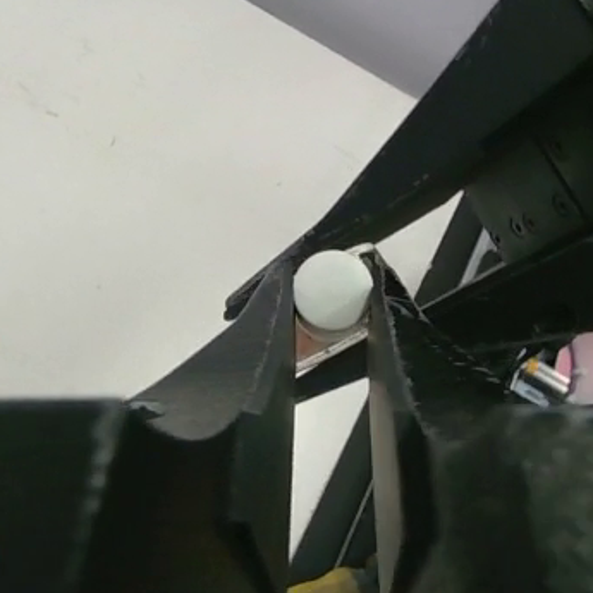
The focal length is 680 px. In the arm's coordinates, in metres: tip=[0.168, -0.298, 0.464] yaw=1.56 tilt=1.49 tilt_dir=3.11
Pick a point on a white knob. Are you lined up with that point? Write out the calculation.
White knob: at (332, 287)
Where the gripper would land if it went straight down: (169, 549)
Gap right in the picture ≈ -0.003 m
Gap up in the picture ≈ -0.008 m, after correcting for the viewing angle (in raw pixels, the point is above the landing spot)
Picture right, in the arm's axes = (cos(yaw), sin(yaw)) = (cos(1.56), sin(1.56)) = (0.011, 1.000)
Picture up, in the arm's axes = (-sin(yaw), cos(yaw)) = (-1.000, 0.011)
Move = gap right · picture right + gap up · picture up = -0.003 · (0.011, 1.000) + (-0.008) · (-1.000, 0.011) = (0.008, -0.003) m
Goal = tip + move = (0.168, -0.298) + (0.008, -0.003) = (0.176, -0.301) m
Length of the move = √(0.008² + (-0.003)²) = 0.009 m
Lined up (within 0.02 m)? 0.009 < 0.02, so yes
